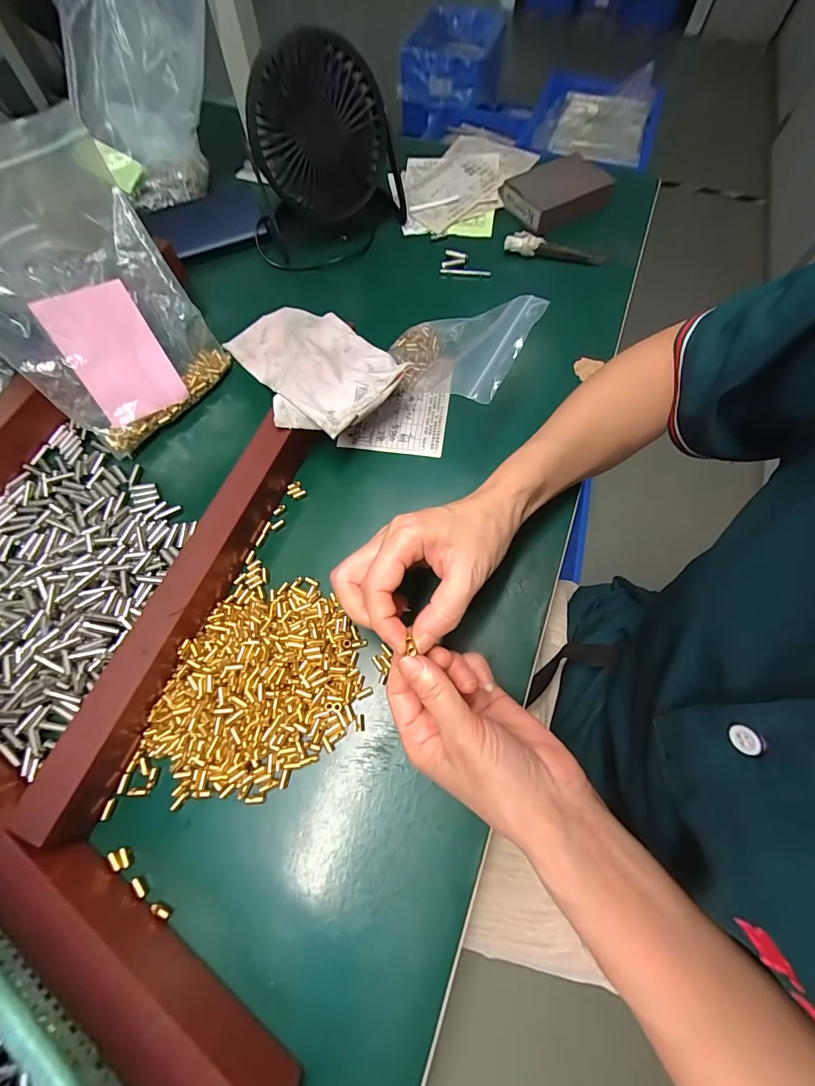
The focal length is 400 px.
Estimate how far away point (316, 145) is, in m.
0.337
